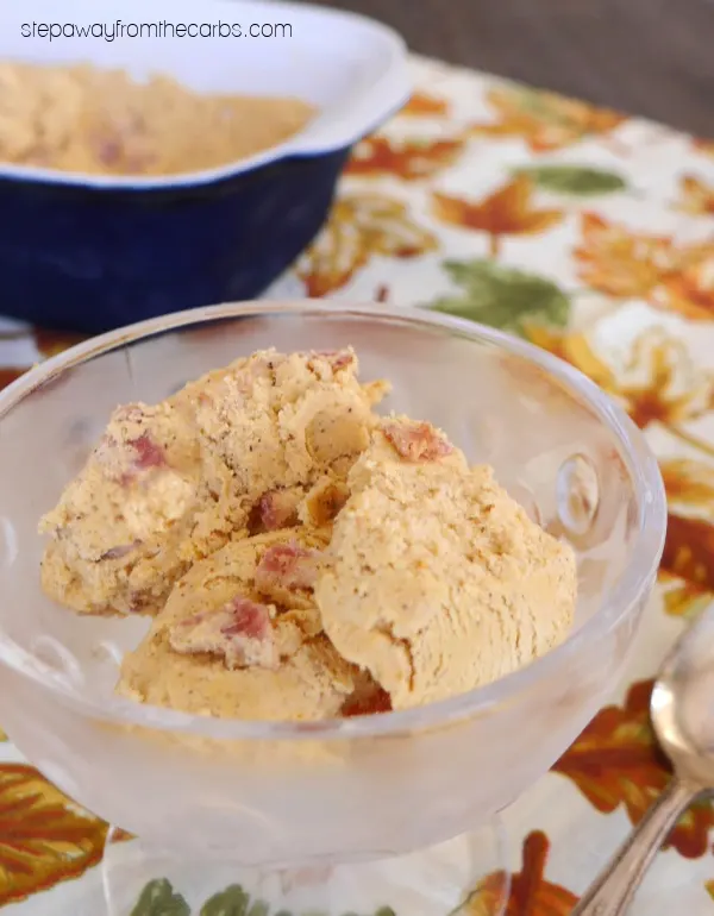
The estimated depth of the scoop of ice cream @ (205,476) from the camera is 0.252 m.
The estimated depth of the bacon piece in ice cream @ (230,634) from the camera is 0.229 m.
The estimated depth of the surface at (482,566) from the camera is 0.233 m.
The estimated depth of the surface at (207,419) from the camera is 0.251 m.
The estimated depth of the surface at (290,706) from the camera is 0.224 m.
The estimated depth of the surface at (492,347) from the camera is 0.275 m.
